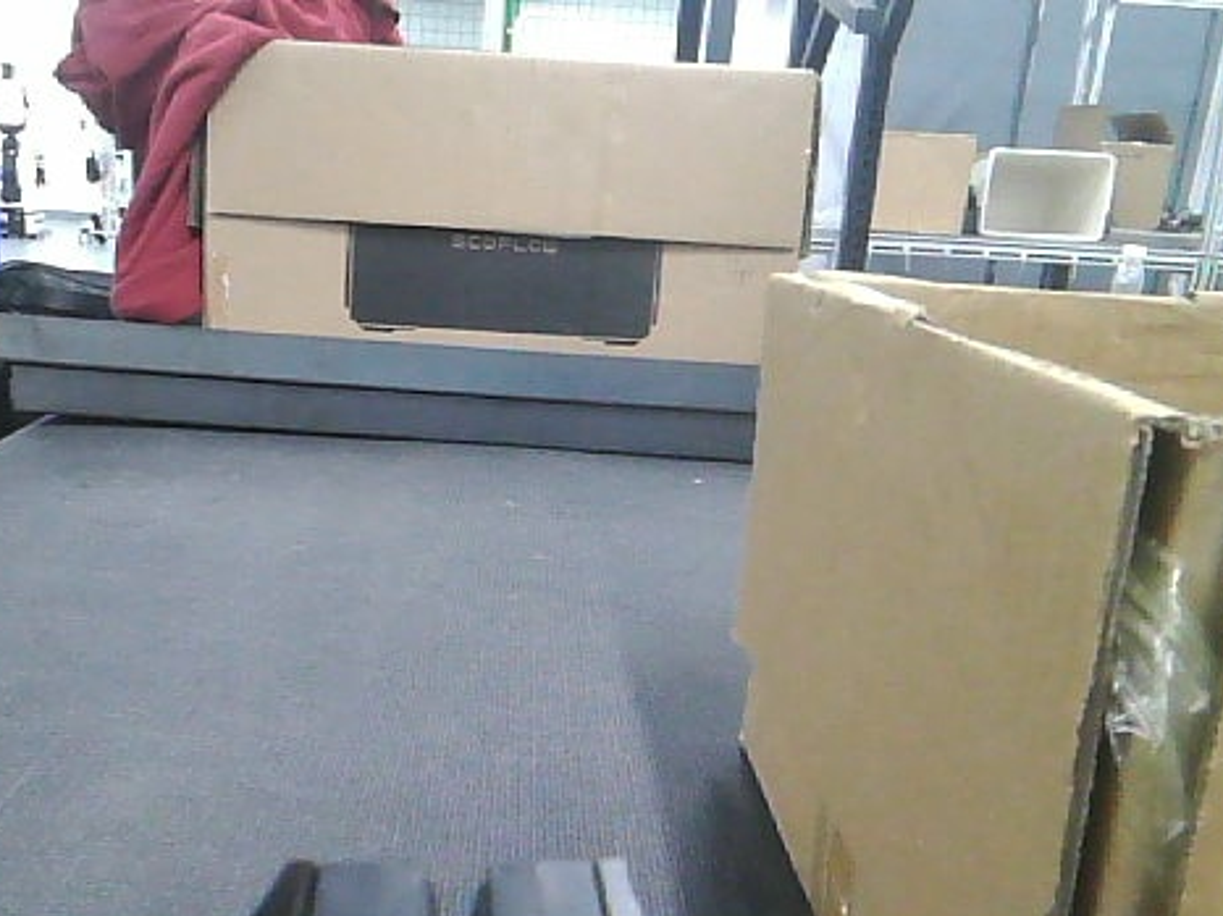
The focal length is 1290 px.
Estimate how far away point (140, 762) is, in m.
0.488
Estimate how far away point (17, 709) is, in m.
0.527
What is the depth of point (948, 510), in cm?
28.4
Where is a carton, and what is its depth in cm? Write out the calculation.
Position in the image: (402, 195)
Endpoints: (205, 182), (808, 220)
Span in pixels = sqrt((808 - 205)^2 + (220 - 182)^2) = 604 px
True span ≈ 45.7 cm
Depth = focal length * true span / span in pixels = 1290 * 45.7 / 604 = 97.6 cm
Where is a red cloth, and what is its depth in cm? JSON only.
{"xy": [153, 64], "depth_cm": 100.3}
